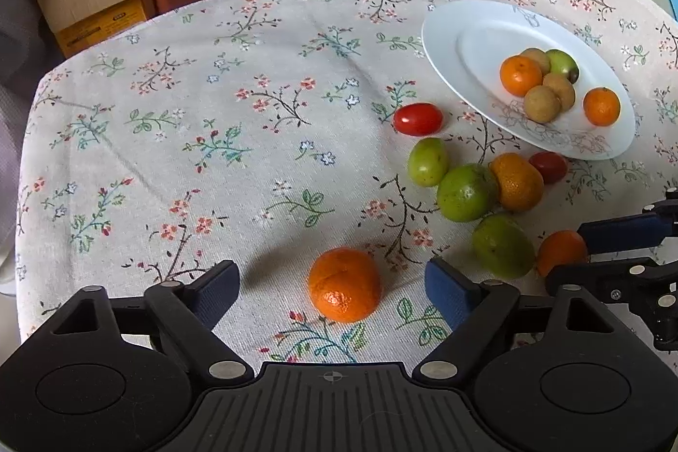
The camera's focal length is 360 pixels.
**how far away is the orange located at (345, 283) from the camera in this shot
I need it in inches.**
5.6 in

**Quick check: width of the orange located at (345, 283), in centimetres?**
3.1 cm

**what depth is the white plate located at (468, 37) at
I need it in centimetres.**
28.6 cm

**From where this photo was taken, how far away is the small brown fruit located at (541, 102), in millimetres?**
214 mm

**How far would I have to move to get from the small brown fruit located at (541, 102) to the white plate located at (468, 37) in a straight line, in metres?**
0.104 m

